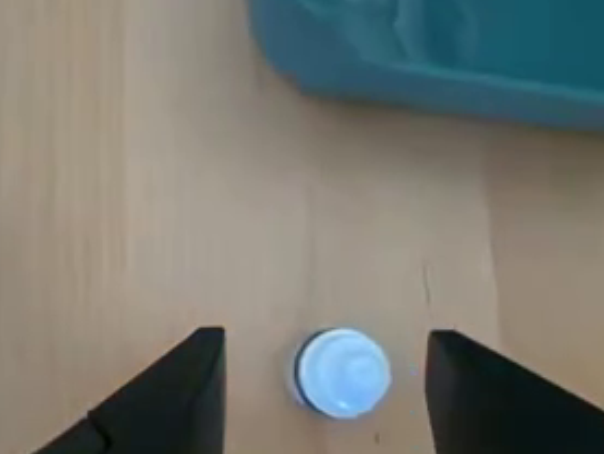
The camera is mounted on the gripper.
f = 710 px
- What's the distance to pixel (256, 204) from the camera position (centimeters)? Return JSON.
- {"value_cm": 18}
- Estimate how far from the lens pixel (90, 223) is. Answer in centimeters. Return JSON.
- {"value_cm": 17}
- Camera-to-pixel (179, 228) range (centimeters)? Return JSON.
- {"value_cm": 18}
